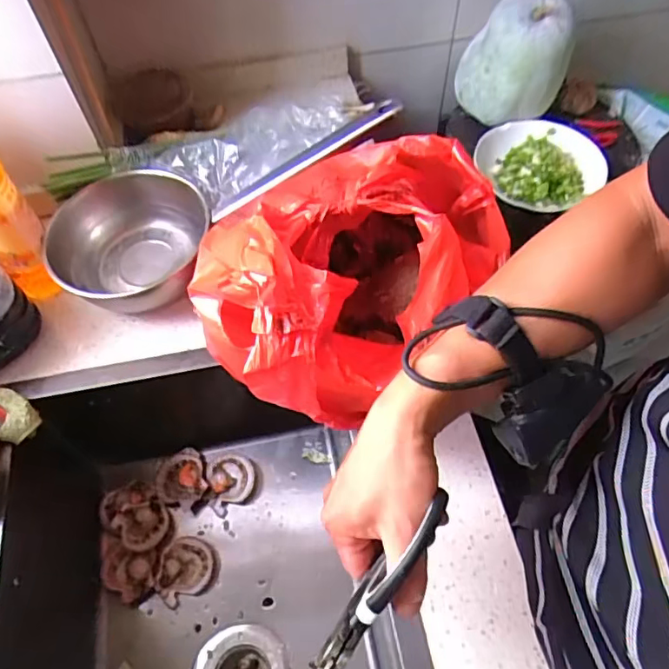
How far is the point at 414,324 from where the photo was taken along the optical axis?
386mm

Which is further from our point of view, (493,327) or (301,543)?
(301,543)

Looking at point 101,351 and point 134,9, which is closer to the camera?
point 101,351

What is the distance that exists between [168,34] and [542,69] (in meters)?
0.527

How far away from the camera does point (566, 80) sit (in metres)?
0.841

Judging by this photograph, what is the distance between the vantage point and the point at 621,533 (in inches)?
13.45

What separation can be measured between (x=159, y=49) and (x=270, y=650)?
0.815 m

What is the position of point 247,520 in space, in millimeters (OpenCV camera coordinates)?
(-118, 252, 735)

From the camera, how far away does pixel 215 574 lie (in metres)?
0.690

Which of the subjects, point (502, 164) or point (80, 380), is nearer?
point (80, 380)

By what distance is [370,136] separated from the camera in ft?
1.904

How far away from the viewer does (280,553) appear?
711mm

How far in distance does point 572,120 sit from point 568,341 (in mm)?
678

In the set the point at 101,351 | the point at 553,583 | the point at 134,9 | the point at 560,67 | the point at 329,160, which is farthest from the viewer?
the point at 560,67

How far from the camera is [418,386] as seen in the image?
0.338m

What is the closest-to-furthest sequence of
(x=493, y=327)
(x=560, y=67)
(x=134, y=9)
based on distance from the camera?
(x=493, y=327)
(x=134, y=9)
(x=560, y=67)

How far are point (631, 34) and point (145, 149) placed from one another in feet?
2.588

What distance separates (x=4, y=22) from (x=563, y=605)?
0.732m

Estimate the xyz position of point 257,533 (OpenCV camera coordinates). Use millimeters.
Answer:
(-103, 265, 724)

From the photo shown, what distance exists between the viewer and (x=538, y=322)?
340 mm

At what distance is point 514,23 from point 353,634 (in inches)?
31.01

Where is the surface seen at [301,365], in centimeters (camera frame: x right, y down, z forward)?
(-2.2, 2.1, 36.4)

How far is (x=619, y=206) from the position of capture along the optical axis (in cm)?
33.2
